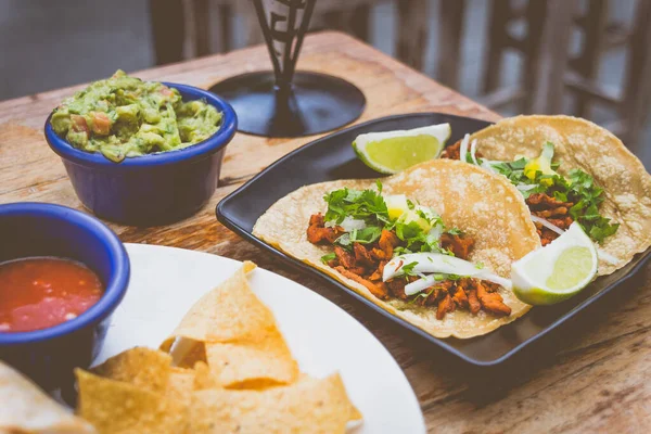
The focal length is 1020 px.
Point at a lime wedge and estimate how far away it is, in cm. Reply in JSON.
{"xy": [400, 147], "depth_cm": 54.5}
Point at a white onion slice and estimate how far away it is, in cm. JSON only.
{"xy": [437, 268], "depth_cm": 45.7}
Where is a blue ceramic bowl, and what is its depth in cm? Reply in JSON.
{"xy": [151, 174], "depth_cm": 47.7}
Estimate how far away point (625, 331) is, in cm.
44.6
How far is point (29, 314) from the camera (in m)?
0.38
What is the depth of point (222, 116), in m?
0.52
